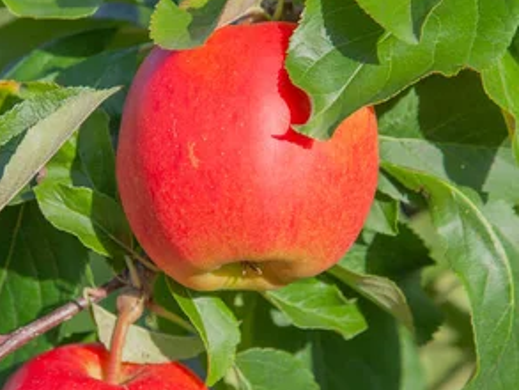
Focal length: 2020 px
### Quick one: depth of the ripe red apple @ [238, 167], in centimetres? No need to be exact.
62 cm

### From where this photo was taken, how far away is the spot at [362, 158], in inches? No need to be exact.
25 in

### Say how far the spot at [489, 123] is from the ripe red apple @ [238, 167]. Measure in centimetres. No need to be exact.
11 cm

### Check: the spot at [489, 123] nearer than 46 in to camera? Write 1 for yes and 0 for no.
1

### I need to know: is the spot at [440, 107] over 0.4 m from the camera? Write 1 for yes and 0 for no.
1

